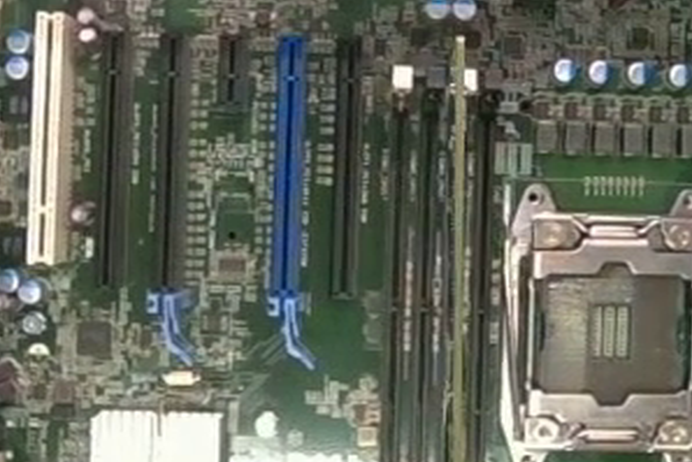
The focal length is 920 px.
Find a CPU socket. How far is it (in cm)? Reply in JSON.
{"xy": [611, 367], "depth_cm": 32.7}
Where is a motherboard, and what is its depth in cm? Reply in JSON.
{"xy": [354, 210], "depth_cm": 32.5}
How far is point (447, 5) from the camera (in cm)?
32.0
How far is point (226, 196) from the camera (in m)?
0.326
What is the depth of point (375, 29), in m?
0.329
